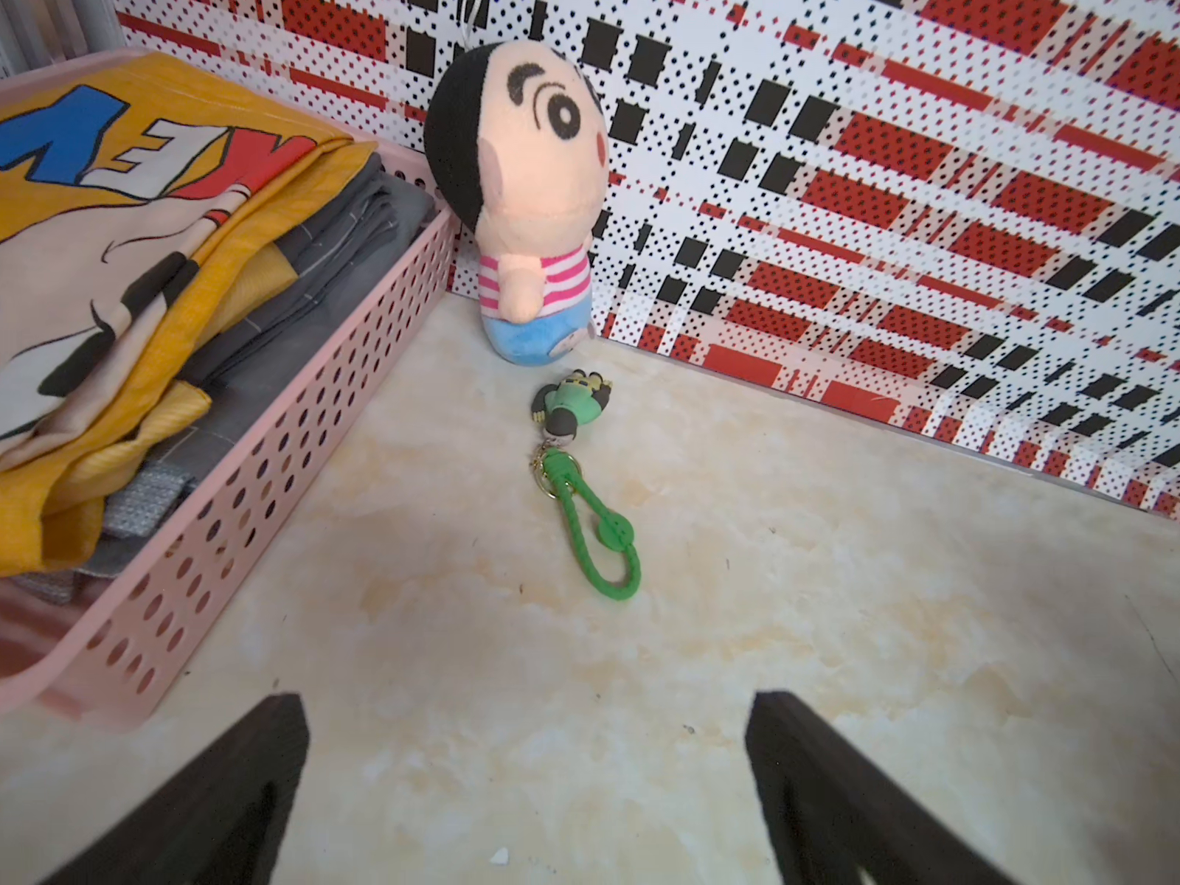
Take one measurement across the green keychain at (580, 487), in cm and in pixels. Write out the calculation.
Actual size ≈ 13.0 cm
Opposite edges: (563, 379), (597, 588)
Size in the image = √((597 − 563)² + (588 − 379)²) = 212 px
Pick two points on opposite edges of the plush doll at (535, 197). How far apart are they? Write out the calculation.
Actual size ≈ 8.5 cm
Opposite edges: (463, 222), (607, 173)
Size in the image = √((607 − 463)² + (222 − 173)²) = 152 px
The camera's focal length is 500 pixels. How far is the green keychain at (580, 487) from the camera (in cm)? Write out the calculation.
Depth = focal length × actual size ÷ size in the image = 500 × 13.0 ÷ 212 = 30.7 cm
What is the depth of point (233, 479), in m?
0.186
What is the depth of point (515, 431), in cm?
32.5
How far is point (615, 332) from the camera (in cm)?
45.7
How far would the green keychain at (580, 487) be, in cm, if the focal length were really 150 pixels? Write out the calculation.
Depth = focal length × actual size ÷ size in the image = 150 × 13.0 ÷ 212 = 9.2 cm
